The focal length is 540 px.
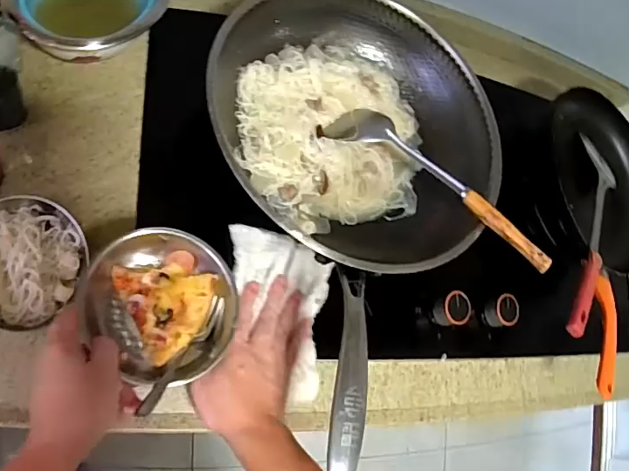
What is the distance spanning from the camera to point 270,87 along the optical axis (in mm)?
567

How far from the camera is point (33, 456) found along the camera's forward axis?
31.0 centimetres

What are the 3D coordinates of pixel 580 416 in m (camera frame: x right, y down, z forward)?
(1.053, 0.643, 1.799)

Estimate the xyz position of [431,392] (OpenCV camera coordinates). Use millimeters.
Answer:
(153, 192, 648)

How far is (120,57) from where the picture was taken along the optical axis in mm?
596

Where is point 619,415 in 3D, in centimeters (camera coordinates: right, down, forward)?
(132.8, 69.3, 190.8)

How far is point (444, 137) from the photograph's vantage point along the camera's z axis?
0.623 meters

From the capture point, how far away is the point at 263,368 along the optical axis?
1.709ft

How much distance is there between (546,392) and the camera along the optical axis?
0.731 m

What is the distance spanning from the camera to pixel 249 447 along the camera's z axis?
1.510ft

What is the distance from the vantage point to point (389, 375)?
2.093ft

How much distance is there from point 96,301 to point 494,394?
1.757ft

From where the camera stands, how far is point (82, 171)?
1.792 feet
